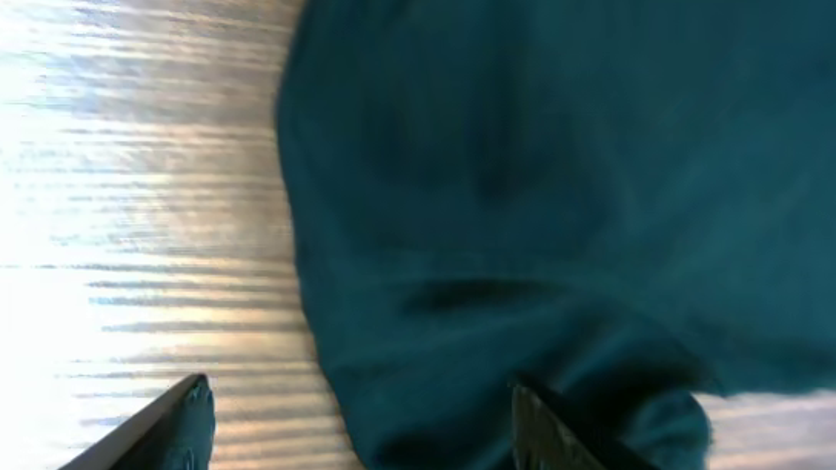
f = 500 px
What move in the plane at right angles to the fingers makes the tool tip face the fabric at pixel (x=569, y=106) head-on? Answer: 64 millimetres right, then 36 millimetres up
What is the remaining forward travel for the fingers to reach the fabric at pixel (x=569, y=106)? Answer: approx. 85 millimetres
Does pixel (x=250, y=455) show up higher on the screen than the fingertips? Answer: no
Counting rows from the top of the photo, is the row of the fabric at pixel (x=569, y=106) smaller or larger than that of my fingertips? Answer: smaller
